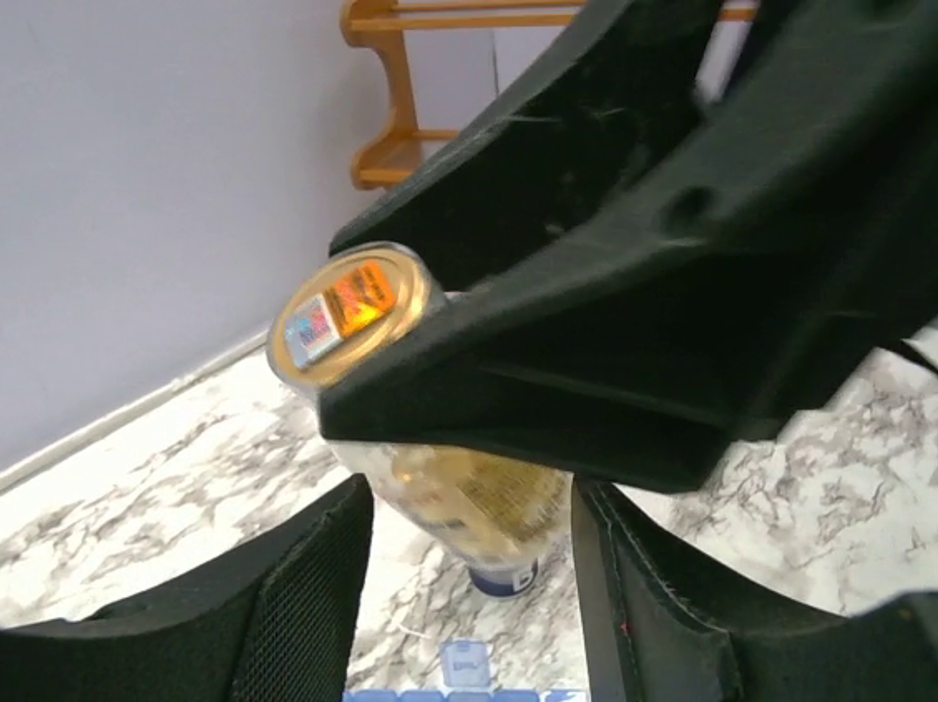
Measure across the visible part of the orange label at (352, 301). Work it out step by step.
Real span ≈ 1.3 cm
Opposite edges: (331, 312), (387, 283)
Span in pixels = sqrt((387 - 331)^2 + (312 - 283)^2) = 63 px
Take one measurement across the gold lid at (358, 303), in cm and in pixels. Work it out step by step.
Real span ≈ 3.8 cm
Opposite edges: (271, 364), (420, 261)
Span in pixels = sqrt((420 - 271)^2 + (364 - 261)^2) = 181 px
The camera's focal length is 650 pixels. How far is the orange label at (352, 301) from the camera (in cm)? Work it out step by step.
Distance from the camera = focal length * real span / span in pixels = 650 * 1.3 / 63 = 13.4 cm
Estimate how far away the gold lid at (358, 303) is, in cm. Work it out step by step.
Distance from the camera = focal length * real span / span in pixels = 650 * 3.8 / 181 = 13.6 cm
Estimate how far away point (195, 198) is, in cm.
65.1
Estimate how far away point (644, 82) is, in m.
0.131
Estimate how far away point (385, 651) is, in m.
0.437
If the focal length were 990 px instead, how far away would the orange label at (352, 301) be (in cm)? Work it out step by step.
Distance from the camera = focal length * real span / span in pixels = 990 * 1.3 / 63 = 20.4 cm
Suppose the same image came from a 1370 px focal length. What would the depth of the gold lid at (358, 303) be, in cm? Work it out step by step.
Distance from the camera = focal length * real span / span in pixels = 1370 * 3.8 / 181 = 28.8 cm
